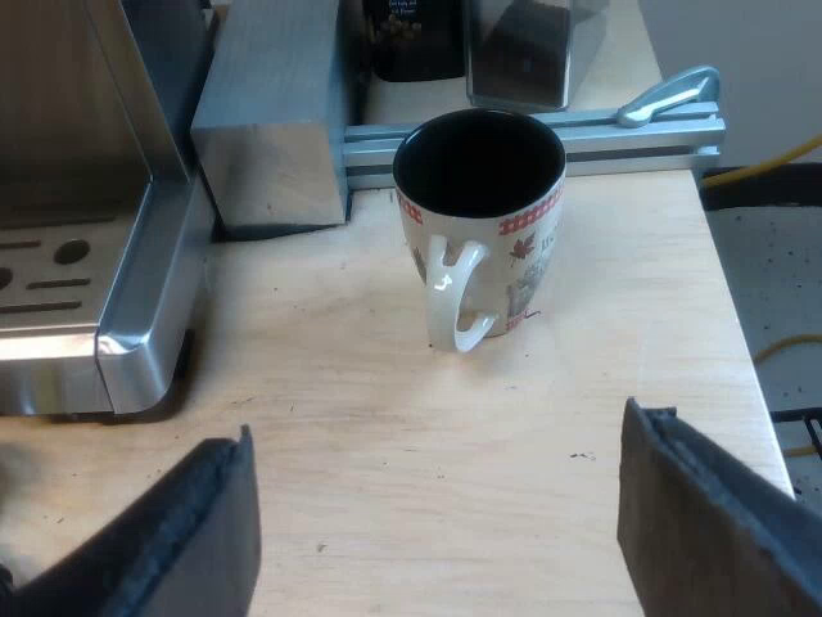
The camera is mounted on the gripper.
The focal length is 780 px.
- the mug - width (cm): 7
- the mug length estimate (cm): 12
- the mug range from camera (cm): 38
